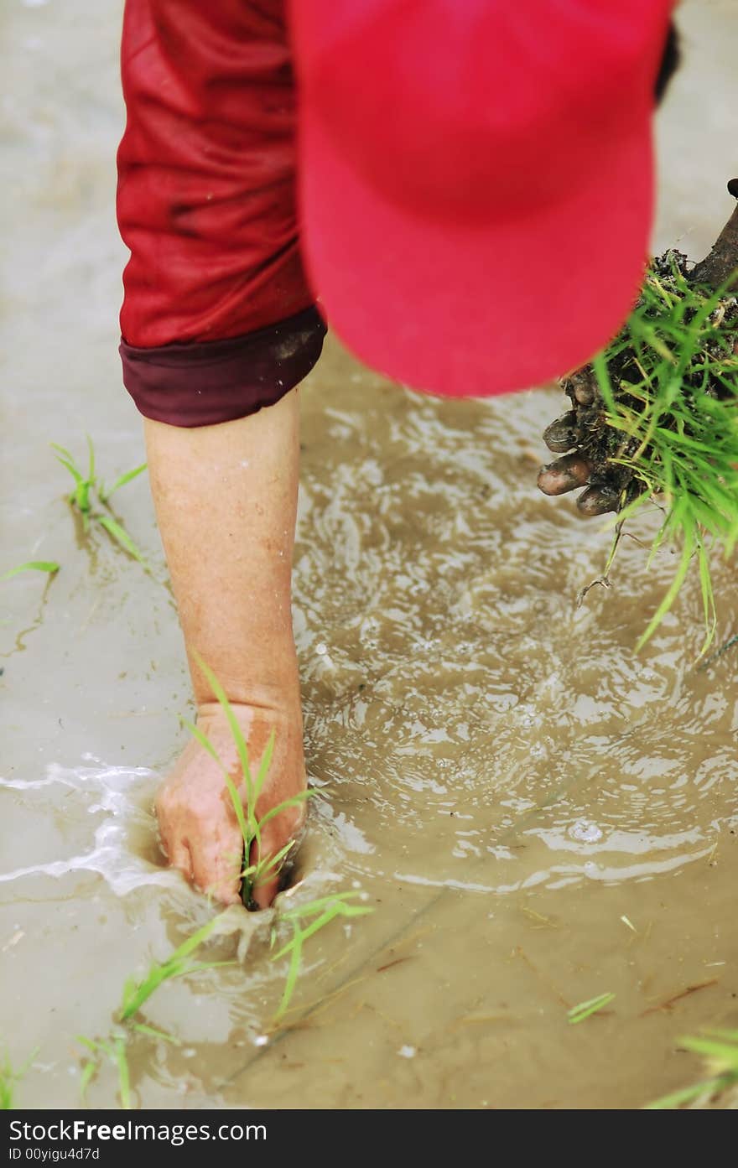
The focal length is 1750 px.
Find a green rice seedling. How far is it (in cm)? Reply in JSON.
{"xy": [252, 794], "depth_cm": 113.3}
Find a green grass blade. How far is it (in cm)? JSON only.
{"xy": [234, 728], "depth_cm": 111.2}
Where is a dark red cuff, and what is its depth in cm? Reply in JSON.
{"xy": [223, 371], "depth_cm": 110.2}
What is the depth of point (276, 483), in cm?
115.7
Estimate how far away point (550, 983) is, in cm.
111.6
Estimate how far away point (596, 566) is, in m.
1.38
